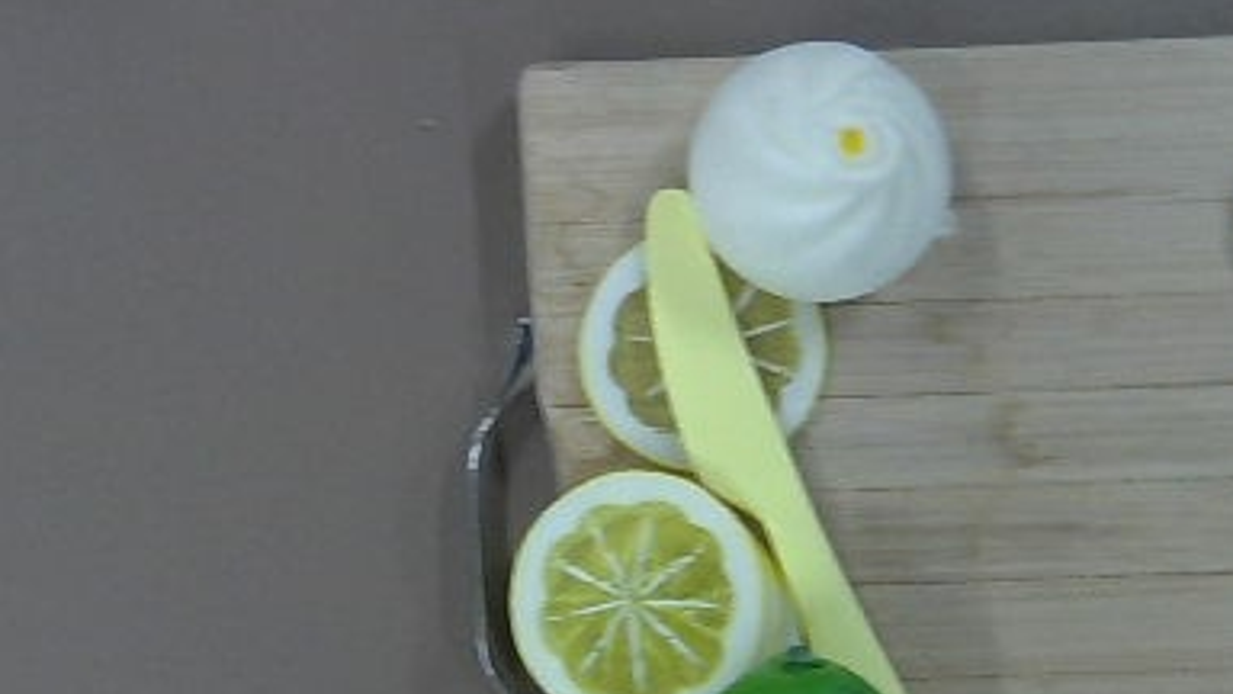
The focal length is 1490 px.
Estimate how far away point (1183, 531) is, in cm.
33.9
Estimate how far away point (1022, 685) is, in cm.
33.7
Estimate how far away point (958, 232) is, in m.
0.345
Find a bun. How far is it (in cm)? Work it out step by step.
Location: (823, 168)
Edge pixels: (688, 171), (952, 171)
Size in pixels = 952 - 688 = 264 px
Actual size: about 5.6 cm
Distance = focal length * actual size / size in pixels = 1490 * 5.6 / 264 = 31.6 cm
